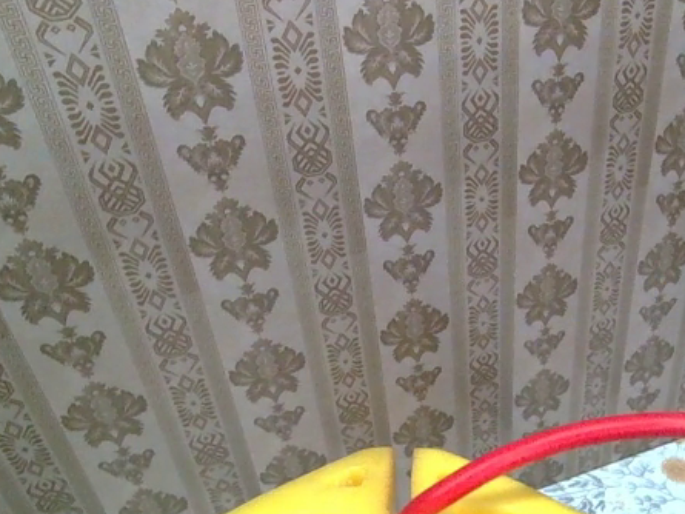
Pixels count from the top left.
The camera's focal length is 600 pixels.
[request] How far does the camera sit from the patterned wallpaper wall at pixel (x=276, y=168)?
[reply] about 0.463 metres
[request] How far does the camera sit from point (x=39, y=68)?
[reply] about 0.395 metres
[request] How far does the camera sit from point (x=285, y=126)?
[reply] about 0.450 metres
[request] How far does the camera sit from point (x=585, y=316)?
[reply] about 0.616 metres
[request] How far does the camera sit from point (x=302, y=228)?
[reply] about 0.492 metres
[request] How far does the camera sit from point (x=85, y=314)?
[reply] about 0.482 metres
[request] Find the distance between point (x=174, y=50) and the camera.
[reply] about 0.408 metres
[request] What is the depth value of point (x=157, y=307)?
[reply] about 0.494 metres
